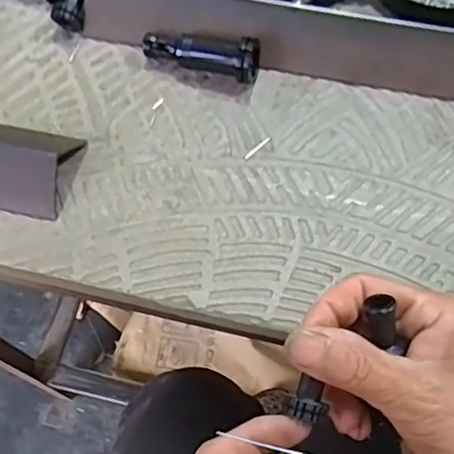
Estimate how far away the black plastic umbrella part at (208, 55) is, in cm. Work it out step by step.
Endpoints: (143, 53), (259, 59)
Actual size ≈ 6.6 cm
Size in pixels = √((259 - 143)² + (59 - 53)²) = 116 px
Focal length ≈ 610 px
Distance from the camera = focal length · actual size / size in pixels = 610 · 6.6 / 116 = 34.7 cm
